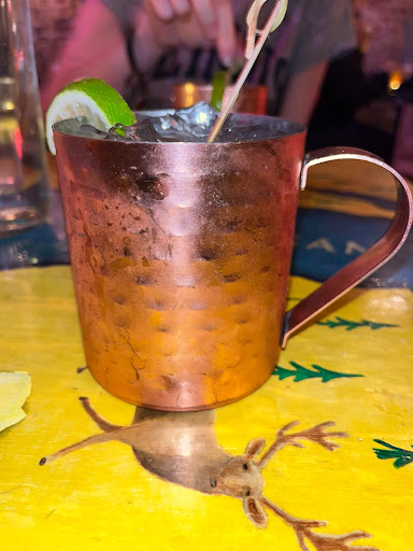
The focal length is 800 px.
> how far away is the mug rim @ (x=260, y=119) from the camera in this shot
(Unit: mm) Roughly is fine.
301
> camera distance: the spot at (x=230, y=149) less than the lime wedge?
yes
> What distance is the spot at (x=84, y=219) from the camera at in mm? Roughly is fine.
254
> Tell me how far into the scene the spot at (x=171, y=415) sits, measured from the camera. (Unit: mm) Roughly is fine.
266
